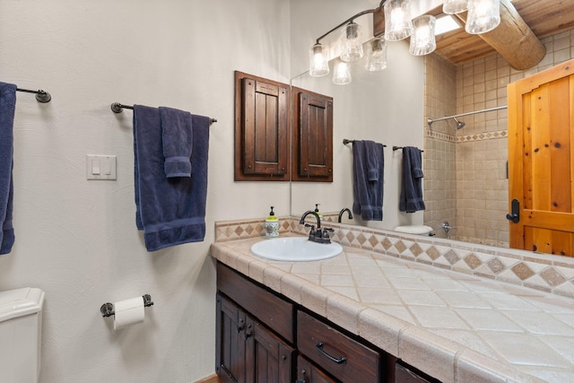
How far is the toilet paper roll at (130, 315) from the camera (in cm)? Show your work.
Edge pixels: (142, 296), (113, 329)
Physical span ≈ 19.0 cm
Span in pixels = √((142 - 113)² + (329 - 296)²) = 44 px
Focal length ≈ 270 px
Depth = focal length × physical span / span in pixels = 270 × 19.0 / 44 = 116.6 cm
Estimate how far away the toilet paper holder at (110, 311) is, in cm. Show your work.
Edge pixels: (100, 311), (151, 298)
Physical span ≈ 23.4 cm
Span in pixels = √((151 - 100)² + (311 - 298)²) = 53 px
Depth = focal length × physical span / span in pixels = 270 × 23.4 / 53 = 119.2 cm
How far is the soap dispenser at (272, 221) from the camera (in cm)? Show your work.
Edge pixels: (272, 206), (272, 237)
Physical span ≈ 19.2 cm
Span in pixels = 237 - 206 = 31 px
Depth = focal length × physical span / span in pixels = 270 × 19.2 / 31 = 167.2 cm
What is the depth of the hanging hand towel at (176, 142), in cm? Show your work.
Edge pixels: (175, 108), (179, 177)
Physical span ≈ 32.2 cm
Span in pixels = √((179 - 175)² + (177 - 108)²) = 69 px
Depth = focal length × physical span / span in pixels = 270 × 32.2 / 69 = 126.0 cm
